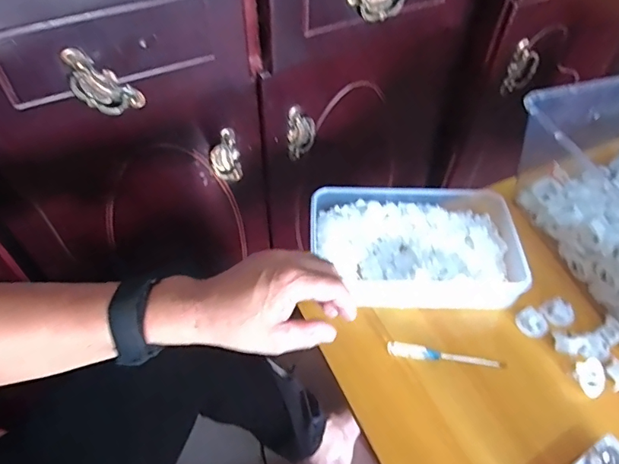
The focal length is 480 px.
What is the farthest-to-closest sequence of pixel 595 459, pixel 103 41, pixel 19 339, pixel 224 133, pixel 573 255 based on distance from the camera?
pixel 224 133, pixel 573 255, pixel 103 41, pixel 595 459, pixel 19 339

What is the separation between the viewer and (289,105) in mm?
634

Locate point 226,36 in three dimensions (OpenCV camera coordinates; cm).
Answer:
(-8.9, -21.2, 51.6)

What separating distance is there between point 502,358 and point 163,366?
37.2cm

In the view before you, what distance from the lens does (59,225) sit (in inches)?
23.74

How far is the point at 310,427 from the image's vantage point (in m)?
0.77

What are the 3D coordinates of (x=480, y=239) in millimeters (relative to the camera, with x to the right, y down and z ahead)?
(205, 9, 569)

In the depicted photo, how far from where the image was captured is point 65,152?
0.54m

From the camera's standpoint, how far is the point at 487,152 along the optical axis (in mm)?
837

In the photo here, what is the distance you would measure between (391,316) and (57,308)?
33.2cm

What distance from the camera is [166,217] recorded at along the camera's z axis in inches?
26.13

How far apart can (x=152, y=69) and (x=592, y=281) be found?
0.53 m

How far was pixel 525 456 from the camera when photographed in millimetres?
442

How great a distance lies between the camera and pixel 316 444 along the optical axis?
0.82 meters

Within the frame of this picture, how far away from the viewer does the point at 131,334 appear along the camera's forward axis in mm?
366

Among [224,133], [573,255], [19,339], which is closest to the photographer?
[19,339]

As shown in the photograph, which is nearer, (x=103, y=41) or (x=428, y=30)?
(x=103, y=41)

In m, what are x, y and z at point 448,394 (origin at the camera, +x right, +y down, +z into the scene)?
(0.140, 0.164, 0.479)

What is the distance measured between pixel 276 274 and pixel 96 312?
0.465 feet

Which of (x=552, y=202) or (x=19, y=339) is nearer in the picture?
(x=19, y=339)

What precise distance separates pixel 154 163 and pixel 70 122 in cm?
11.5

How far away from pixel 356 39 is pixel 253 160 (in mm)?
213

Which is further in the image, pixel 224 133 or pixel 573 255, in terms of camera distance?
pixel 224 133
